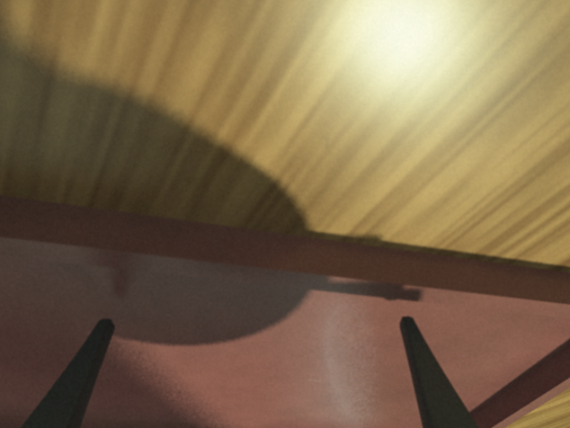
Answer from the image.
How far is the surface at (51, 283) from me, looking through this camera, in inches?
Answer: I'd estimate 4.5in.
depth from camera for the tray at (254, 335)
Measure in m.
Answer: That's 0.138m.
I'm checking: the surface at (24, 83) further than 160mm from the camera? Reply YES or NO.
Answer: NO
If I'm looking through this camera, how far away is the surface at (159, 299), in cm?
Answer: About 12.2cm from the camera.
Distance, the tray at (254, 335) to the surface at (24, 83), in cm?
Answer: It's about 10.0cm.
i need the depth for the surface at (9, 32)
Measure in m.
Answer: Close to 0.070m.
